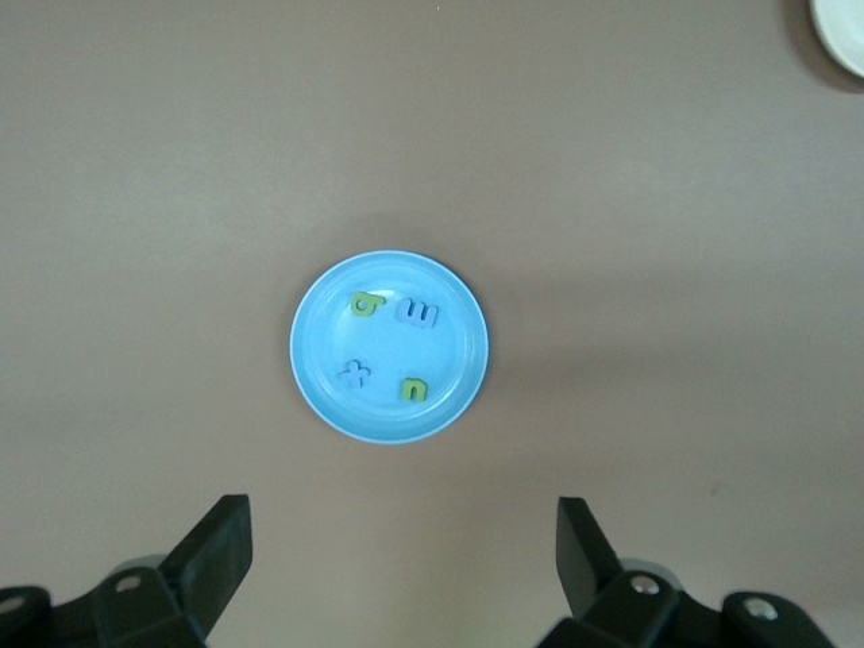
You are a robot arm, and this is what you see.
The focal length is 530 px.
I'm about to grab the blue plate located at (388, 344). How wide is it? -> 19.9 centimetres
